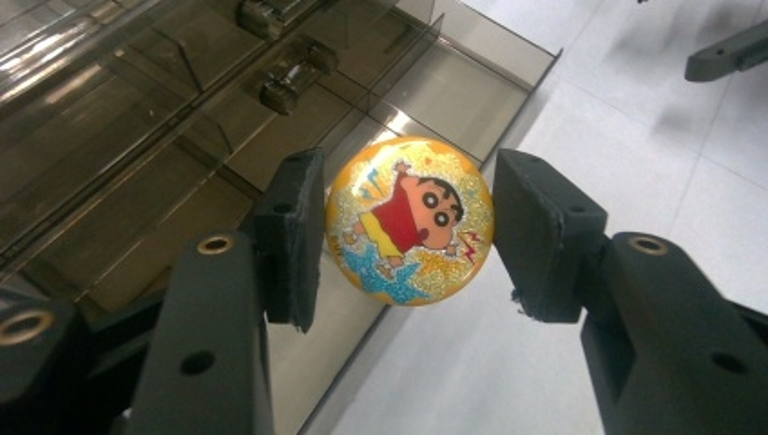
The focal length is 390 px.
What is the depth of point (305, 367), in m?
0.154
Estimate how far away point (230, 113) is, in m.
0.134
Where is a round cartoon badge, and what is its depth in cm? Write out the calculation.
Location: (408, 211)
Edge pixels: (410, 136), (410, 305)
Size in the image = 305 - 136 = 169 px
Physical size ≈ 4.0 cm
Depth = focal length × physical size / size in the image = 390 × 4.0 / 169 = 9.2 cm
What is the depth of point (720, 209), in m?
0.204
